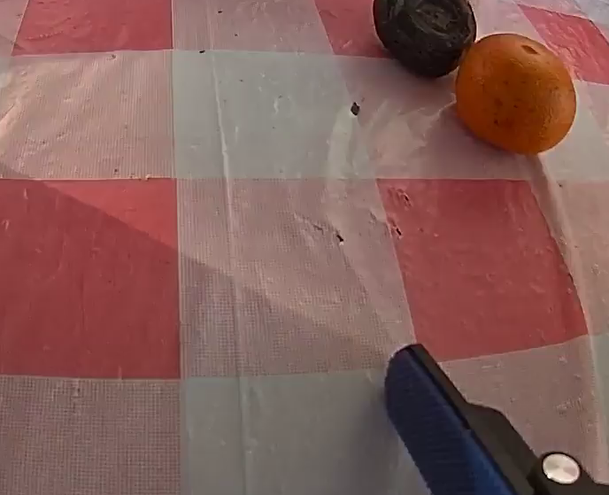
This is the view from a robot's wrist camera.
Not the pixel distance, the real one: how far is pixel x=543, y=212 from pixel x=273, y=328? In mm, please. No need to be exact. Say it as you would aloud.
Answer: ninety-eight millimetres
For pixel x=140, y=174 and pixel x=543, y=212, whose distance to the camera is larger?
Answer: pixel x=543, y=212
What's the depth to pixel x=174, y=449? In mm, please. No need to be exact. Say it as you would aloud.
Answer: one hundred seven millimetres
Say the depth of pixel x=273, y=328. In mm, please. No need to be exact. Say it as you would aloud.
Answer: one hundred twenty-seven millimetres
